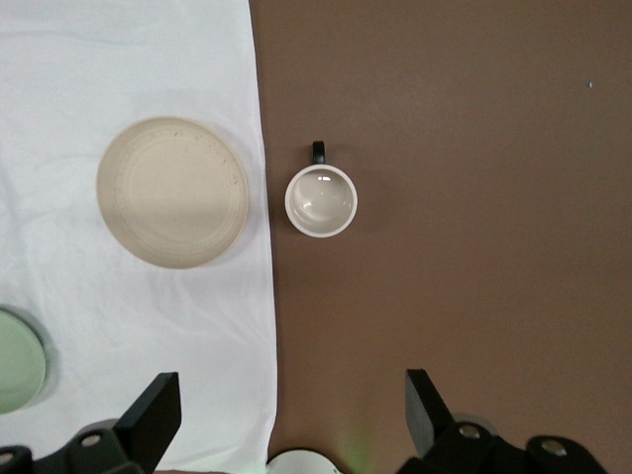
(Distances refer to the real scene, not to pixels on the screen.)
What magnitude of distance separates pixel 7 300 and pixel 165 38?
492mm

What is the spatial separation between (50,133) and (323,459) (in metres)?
0.70

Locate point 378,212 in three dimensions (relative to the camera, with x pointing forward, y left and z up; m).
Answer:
(0.587, -0.096, 0.038)

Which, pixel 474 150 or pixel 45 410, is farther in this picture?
pixel 45 410

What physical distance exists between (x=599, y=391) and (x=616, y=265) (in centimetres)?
22.4

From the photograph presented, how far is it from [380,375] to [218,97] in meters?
0.51

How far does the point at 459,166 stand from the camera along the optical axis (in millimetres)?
569

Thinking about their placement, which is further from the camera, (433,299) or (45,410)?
(45,410)

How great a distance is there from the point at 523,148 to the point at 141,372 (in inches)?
27.90

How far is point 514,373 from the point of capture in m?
0.64

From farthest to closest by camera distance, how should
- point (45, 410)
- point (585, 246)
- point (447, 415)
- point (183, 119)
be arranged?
point (45, 410), point (585, 246), point (183, 119), point (447, 415)

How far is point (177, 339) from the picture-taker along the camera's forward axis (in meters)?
0.63

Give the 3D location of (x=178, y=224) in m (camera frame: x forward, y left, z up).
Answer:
(0.586, 0.209, 0.020)

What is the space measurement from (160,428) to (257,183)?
0.47 m

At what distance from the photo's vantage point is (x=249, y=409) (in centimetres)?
65.9

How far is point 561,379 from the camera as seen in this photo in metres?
0.64

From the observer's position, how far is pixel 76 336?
636 mm

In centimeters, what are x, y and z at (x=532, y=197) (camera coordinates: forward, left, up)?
(57.6, -32.9, 6.0)

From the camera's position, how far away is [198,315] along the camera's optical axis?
62.3cm

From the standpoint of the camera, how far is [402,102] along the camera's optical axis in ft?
1.81

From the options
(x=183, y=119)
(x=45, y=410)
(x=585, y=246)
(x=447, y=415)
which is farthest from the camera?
(x=45, y=410)

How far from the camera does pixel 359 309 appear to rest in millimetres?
621

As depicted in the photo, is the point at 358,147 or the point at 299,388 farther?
the point at 299,388
